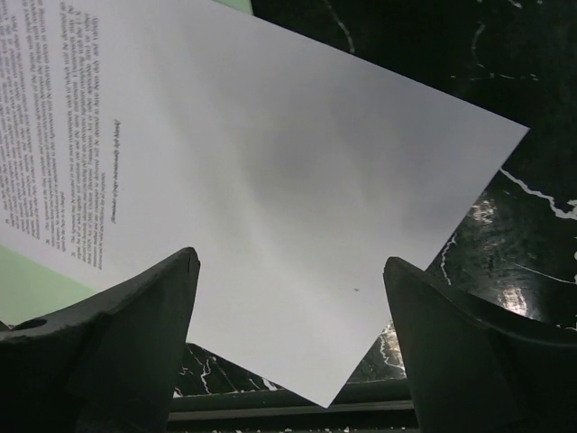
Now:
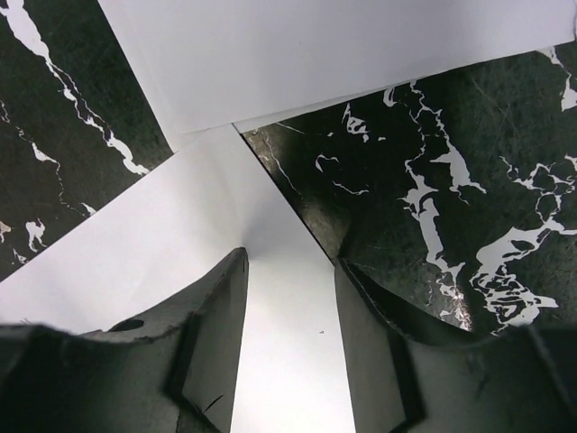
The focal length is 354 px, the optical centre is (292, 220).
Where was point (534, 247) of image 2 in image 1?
out of view
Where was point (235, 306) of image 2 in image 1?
on the gripper
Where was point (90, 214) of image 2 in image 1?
out of view
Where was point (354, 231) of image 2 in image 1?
moved
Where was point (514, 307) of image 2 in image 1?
out of view
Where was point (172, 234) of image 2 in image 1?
out of view
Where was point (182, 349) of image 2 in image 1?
on the gripper
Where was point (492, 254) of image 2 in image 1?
out of view
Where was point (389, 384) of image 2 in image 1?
on the gripper
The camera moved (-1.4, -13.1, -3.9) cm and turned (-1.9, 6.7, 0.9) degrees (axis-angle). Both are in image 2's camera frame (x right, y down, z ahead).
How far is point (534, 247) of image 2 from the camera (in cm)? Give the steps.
Match in image 1: out of view, so can't triangulate
Depth by eye ≈ 13.0 cm
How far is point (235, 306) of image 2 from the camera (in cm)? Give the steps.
Match in image 1: it moves with the camera, so can't triangulate
Depth by eye ≈ 12.6 cm
